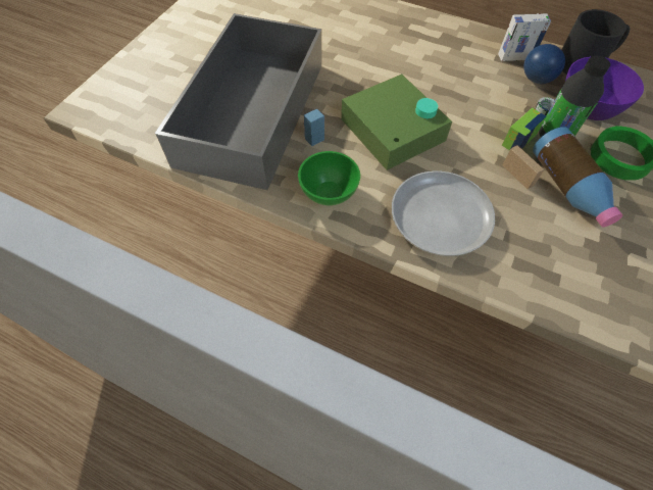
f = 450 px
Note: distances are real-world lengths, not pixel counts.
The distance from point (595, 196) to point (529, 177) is 9.4 cm.
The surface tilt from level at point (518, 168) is 90 degrees.
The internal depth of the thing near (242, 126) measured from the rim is 7.1 cm.
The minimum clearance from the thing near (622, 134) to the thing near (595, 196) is 4.1 cm.
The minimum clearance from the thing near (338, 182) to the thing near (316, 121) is 5.3 cm.
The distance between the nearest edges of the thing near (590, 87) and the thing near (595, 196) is 0.9 cm.
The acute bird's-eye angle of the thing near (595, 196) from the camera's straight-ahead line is 18 degrees.
